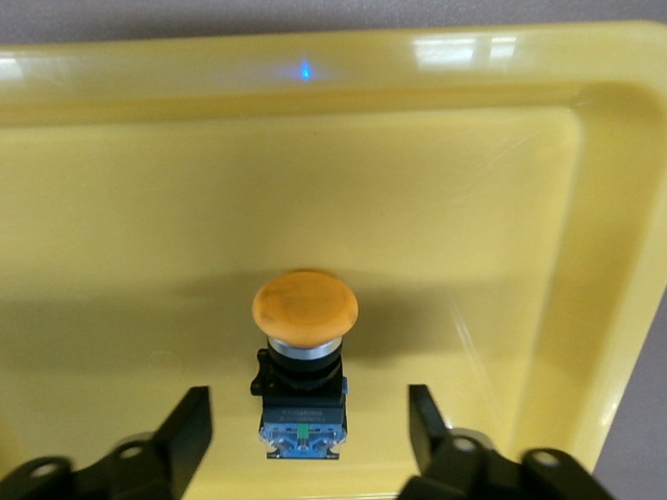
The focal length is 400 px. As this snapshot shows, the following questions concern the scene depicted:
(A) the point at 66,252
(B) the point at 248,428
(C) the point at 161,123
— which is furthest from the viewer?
(B) the point at 248,428

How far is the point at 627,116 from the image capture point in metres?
0.121

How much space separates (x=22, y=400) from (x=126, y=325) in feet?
0.245

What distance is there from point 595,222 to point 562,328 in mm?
48

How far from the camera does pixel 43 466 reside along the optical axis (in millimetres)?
100

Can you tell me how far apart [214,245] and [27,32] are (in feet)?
0.287

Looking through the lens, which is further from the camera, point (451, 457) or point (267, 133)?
point (267, 133)

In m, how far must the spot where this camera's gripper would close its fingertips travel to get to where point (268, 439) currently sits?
0.028

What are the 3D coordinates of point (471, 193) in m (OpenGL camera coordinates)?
(0.051, 0.022, -0.151)

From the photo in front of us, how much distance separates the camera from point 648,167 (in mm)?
124

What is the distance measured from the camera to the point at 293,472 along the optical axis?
223 millimetres

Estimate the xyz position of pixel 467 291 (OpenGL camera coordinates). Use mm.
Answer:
(56, -17, -171)

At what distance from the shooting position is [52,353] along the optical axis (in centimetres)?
18.1

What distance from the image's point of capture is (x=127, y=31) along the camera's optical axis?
0.406ft

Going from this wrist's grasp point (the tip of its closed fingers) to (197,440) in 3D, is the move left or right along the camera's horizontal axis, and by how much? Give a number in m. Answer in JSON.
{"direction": "left", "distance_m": 0.037}

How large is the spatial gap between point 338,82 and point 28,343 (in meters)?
0.176

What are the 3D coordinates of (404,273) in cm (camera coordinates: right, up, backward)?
(2.8, -0.9, -16.6)

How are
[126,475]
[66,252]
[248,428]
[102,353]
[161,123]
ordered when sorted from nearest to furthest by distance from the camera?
[126,475], [161,123], [66,252], [102,353], [248,428]

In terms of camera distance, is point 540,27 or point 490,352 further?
point 490,352

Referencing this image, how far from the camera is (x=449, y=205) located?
0.153 m

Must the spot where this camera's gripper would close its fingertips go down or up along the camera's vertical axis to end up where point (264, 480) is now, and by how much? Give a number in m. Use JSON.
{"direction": "down", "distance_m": 0.069}

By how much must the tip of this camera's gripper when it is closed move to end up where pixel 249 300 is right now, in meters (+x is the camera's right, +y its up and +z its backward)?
(-0.026, 0.039, -0.007)

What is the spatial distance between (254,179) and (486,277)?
0.102 meters

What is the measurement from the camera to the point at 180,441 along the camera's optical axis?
12.3cm

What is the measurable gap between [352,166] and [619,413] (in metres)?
0.191

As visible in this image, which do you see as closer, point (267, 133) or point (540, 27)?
point (540, 27)

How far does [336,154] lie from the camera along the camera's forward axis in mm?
143
